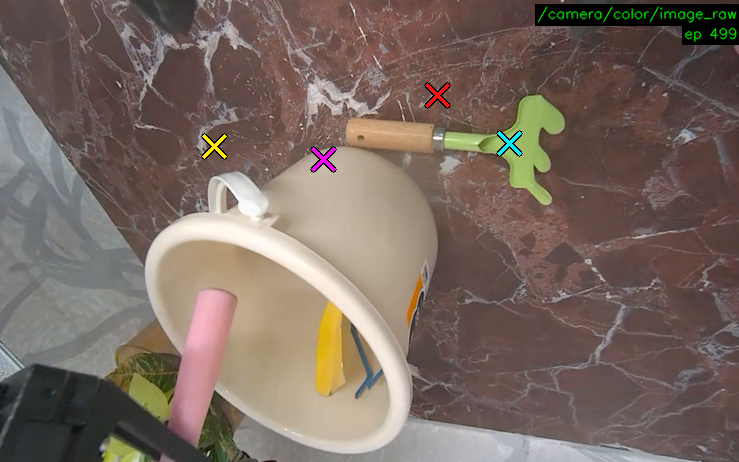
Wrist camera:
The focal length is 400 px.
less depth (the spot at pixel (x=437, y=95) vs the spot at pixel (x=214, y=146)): the spot at pixel (x=437, y=95)
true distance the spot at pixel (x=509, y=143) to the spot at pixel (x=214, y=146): 32.8 centimeters
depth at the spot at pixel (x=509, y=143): 31.7 centimeters
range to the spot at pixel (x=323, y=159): 35.4 centimeters
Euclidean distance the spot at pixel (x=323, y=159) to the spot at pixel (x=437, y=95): 10.9 centimeters
